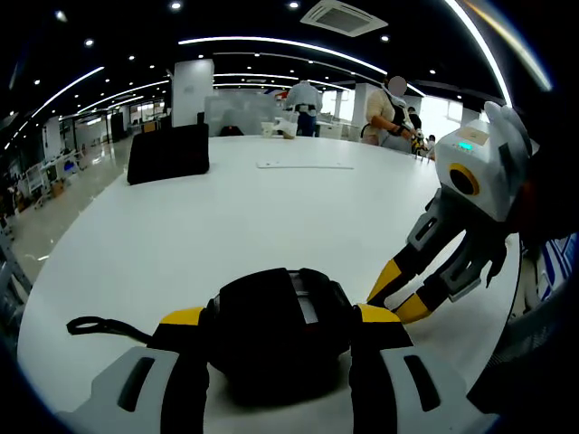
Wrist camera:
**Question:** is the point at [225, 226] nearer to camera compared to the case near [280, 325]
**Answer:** No.

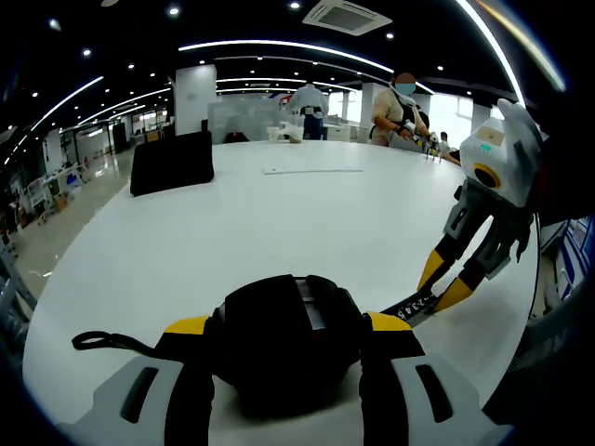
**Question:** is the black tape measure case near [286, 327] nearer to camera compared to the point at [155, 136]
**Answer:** Yes.

